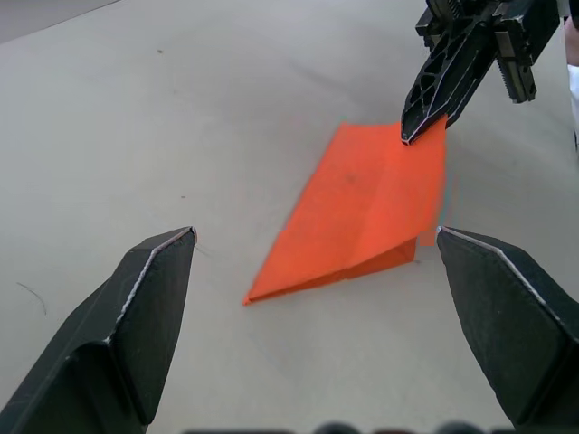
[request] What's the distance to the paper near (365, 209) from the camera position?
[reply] around 20.6cm
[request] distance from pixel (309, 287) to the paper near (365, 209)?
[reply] around 5.9cm
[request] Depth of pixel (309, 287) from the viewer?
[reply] around 17.8cm
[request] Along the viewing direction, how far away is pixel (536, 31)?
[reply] around 17.5cm
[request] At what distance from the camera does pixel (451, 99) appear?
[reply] around 18.6cm
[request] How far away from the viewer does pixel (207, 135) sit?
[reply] around 23.1cm
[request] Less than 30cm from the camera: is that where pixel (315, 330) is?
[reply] yes
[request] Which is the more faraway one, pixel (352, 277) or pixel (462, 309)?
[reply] pixel (352, 277)
